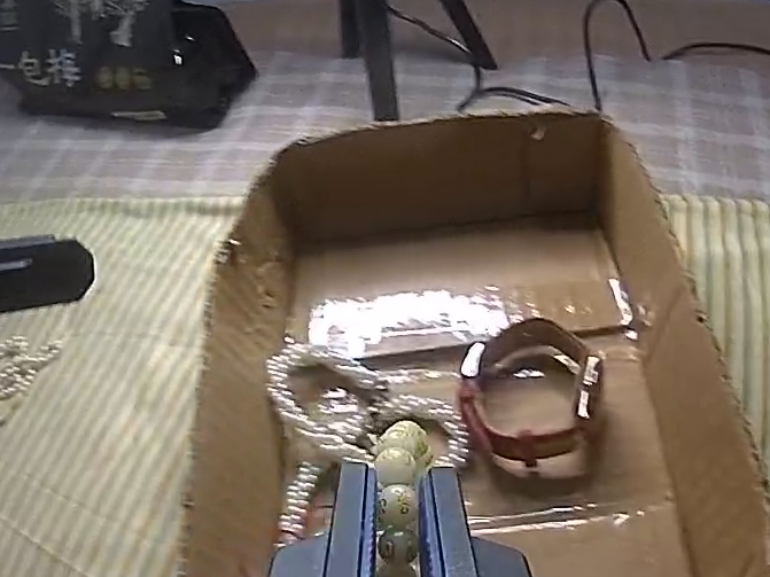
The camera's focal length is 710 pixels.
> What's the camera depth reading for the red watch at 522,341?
0.292 m.
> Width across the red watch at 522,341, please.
0.058 m wide.
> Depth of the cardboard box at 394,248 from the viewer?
The cardboard box at 394,248 sits about 0.351 m away.
